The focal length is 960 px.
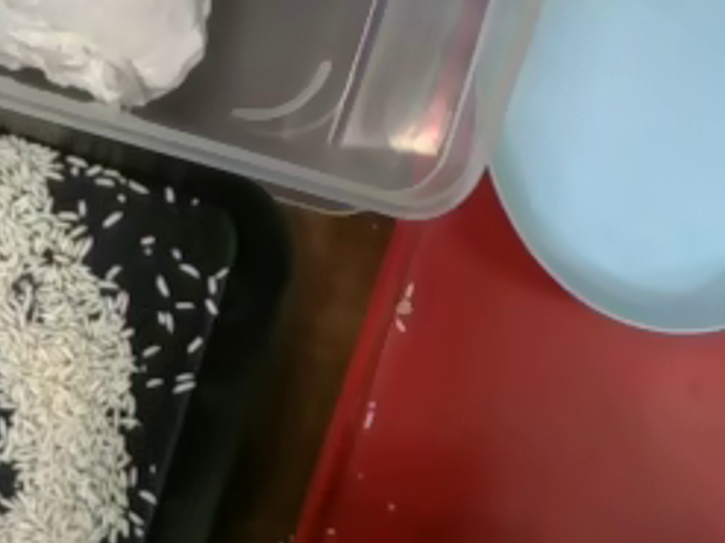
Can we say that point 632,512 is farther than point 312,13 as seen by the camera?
Yes

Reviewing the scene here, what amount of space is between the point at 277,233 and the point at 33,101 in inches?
4.72

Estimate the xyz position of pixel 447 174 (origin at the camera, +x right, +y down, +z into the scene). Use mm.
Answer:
(21, -25, 243)

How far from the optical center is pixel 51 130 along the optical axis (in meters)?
0.298

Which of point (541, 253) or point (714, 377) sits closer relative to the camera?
point (541, 253)

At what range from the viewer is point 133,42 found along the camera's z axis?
27.7 centimetres

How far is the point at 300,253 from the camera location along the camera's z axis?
33.7 cm

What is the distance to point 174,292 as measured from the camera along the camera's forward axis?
32.3 centimetres

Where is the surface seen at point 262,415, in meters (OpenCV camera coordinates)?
(-0.035, 0.050, 0.340)

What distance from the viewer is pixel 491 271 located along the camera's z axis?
1.177ft

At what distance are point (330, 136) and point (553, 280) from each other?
0.104 metres

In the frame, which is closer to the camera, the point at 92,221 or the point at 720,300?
the point at 92,221

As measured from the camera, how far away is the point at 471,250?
1.165ft

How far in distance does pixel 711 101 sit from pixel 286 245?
0.593 feet

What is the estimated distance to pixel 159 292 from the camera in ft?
1.056

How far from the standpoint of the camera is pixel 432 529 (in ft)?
1.199

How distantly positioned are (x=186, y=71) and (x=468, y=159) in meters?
0.096
